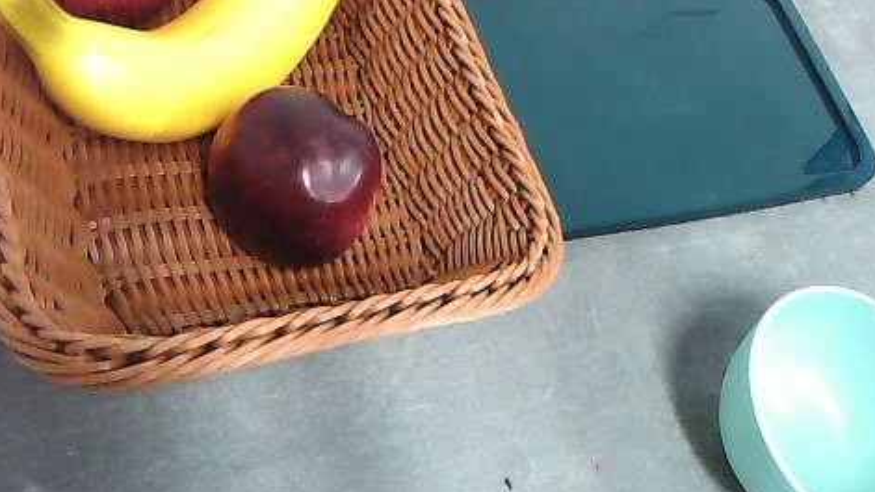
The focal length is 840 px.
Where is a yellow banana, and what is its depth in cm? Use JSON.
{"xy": [160, 84], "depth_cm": 29.9}
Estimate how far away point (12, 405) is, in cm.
29.1
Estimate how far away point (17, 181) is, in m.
0.268
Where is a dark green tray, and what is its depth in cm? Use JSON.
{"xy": [677, 97], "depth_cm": 48.0}
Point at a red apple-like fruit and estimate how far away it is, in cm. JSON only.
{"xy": [294, 162], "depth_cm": 29.1}
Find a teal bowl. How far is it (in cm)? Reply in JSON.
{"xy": [846, 422], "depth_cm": 43.3}
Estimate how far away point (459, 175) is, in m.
0.355
